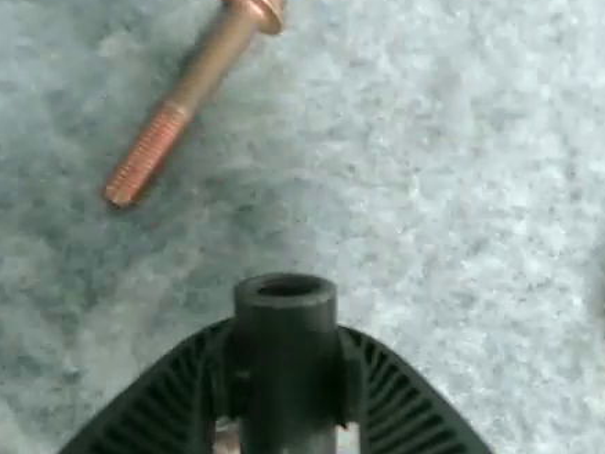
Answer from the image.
**As seen in the photo, which lies farther from the camera: the held sleeve at x=287, y=409 or the point at x=572, y=35? Answer in a sentence.**
It's the point at x=572, y=35.

**Under 3 in from the camera, the point at x=410, y=251? Return a boolean.**
False

**What's the depth to the point at x=47, y=269? No need to be exact. Tell me briefly.**
6 in.

**Find out if the point at x=4, y=91 is farther than 13 in from the camera
Return a boolean.**
False

**Estimate the true distance between the point at x=572, y=35 and the held sleeve at x=287, y=409. No need to be exact. Tell me briefly.**
approx 6 in

**Distance, the point at x=90, y=182 to the point at x=575, y=164? No need to be exact. Answer in a sentence.**
It's about 6 in.

**Depth to the point at x=575, y=164, please. No need to be exact. Tell me briefly.**
Around 8 in.

